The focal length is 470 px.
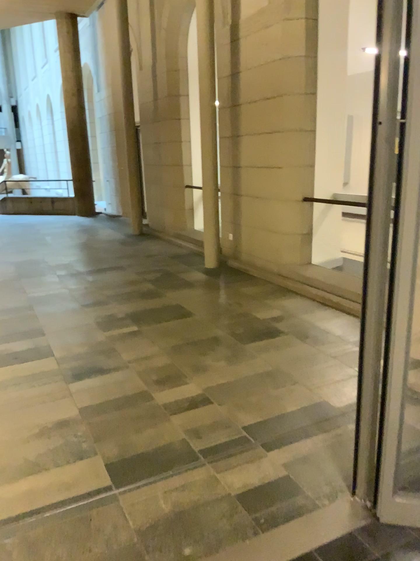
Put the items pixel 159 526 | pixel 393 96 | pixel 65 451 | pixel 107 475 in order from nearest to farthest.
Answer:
pixel 393 96, pixel 159 526, pixel 107 475, pixel 65 451

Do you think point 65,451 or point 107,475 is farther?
point 65,451

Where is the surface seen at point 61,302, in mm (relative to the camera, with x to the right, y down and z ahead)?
(-1532, 291, 4852)

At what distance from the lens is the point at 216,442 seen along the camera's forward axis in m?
2.47

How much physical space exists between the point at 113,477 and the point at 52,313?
2645mm

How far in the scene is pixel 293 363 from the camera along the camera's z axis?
11.0ft

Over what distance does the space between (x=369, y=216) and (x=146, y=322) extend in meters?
2.83

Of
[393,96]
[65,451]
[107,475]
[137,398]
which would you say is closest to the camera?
[393,96]

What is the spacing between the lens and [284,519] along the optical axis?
1.93 meters

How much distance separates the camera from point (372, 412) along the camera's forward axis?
1.91 m

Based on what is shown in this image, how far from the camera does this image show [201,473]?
7.33ft

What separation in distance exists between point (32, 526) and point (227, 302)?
9.72ft

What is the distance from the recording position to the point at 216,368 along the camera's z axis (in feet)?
10.9

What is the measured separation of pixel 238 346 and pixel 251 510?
1752mm

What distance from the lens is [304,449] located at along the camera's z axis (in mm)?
2389

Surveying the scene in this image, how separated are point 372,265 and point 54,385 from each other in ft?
7.53

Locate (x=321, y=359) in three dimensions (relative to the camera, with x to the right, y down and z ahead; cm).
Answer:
(82, 62, 342)

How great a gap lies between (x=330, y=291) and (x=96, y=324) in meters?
2.31

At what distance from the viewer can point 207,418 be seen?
2.70m

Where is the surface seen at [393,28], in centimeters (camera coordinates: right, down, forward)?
(60, -79, 151)

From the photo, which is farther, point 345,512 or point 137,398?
point 137,398

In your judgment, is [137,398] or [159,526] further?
[137,398]

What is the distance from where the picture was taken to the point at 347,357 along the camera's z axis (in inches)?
137
